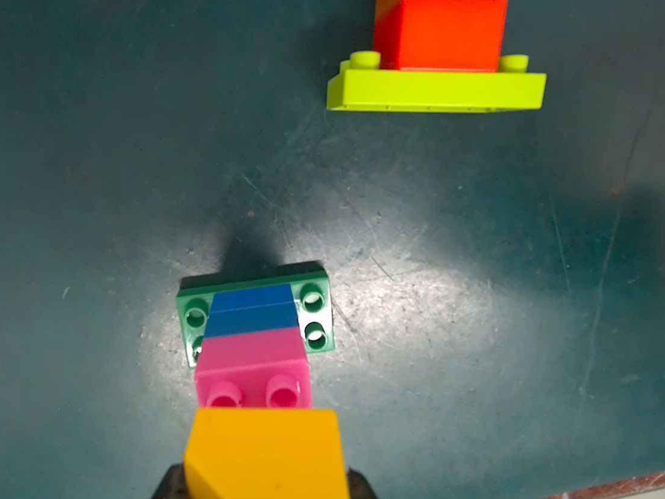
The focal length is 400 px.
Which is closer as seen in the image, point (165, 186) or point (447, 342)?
point (165, 186)

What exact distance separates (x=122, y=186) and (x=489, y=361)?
0.175 metres

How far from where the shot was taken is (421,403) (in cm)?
19.6

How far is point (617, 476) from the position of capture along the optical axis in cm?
22.5

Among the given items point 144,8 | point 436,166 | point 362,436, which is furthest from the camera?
point 362,436

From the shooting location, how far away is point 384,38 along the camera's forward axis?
144mm

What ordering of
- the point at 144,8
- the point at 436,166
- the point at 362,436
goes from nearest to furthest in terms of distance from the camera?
the point at 144,8 < the point at 436,166 < the point at 362,436

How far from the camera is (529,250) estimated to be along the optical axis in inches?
7.30

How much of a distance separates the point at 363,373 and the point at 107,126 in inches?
5.71

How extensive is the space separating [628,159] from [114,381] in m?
0.232

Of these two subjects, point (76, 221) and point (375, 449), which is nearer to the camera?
point (76, 221)

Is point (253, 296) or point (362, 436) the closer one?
point (253, 296)

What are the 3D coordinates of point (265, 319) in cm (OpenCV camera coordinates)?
(-2.4, 2.3, 13.7)

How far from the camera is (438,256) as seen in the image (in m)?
0.179

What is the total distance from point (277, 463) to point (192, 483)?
1.8cm

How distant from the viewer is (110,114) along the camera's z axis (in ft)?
0.469

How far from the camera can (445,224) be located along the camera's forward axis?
0.579 ft

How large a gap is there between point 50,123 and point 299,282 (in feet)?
0.366

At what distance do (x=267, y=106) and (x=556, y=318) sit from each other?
15.2cm

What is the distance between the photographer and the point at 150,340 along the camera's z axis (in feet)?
0.543

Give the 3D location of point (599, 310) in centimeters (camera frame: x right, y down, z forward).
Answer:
(11.5, 2.6, 19.8)

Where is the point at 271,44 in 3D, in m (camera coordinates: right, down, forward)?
(-0.023, -0.070, 0.148)

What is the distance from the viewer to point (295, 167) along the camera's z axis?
0.525ft
